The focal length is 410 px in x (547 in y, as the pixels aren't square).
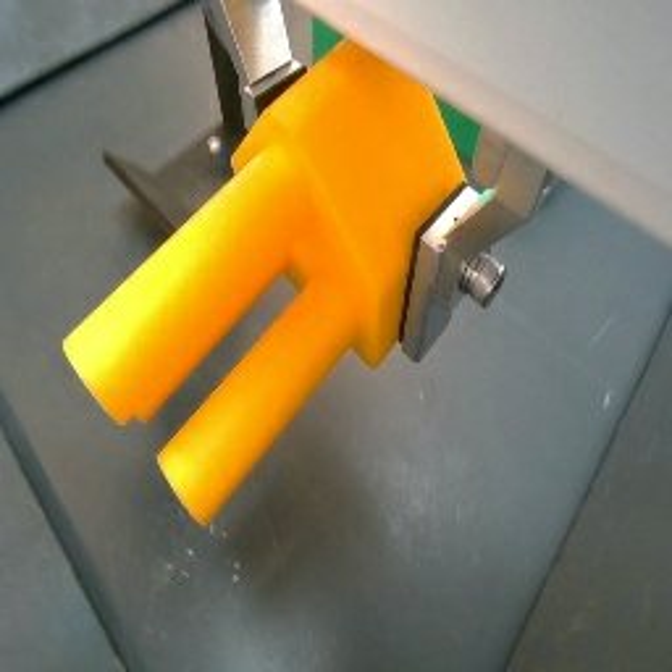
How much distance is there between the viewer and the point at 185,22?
1.410 feet

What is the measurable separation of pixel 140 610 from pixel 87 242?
19.9 cm

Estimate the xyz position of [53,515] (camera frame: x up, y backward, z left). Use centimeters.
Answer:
(-7.0, -21.0, 14.2)

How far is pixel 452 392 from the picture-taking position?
237 millimetres

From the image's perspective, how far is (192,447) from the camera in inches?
4.22

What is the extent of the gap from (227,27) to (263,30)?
1.3cm

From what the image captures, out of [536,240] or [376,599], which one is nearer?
[376,599]

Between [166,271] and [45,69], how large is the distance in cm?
39.7

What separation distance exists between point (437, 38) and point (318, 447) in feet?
0.579

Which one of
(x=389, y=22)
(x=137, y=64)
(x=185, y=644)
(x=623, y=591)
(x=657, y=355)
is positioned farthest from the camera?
(x=137, y=64)

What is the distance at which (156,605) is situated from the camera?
0.626ft

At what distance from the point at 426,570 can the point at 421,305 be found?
11.8 centimetres

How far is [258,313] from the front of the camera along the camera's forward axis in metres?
0.264

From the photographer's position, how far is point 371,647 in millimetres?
182

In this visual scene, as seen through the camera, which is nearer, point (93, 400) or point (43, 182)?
point (93, 400)

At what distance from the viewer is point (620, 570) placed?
0.554 feet

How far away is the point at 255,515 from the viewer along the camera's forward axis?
20.8 centimetres

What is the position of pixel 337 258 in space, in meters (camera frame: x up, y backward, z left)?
(0.017, -0.117, -0.003)

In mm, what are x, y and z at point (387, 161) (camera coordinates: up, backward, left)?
(37, -117, -17)

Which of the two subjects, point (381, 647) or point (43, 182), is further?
point (43, 182)

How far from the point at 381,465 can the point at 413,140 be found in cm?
13.7

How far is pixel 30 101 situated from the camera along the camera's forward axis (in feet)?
1.216

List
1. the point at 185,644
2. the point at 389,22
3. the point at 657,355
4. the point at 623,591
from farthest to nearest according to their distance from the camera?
the point at 657,355
the point at 185,644
the point at 623,591
the point at 389,22
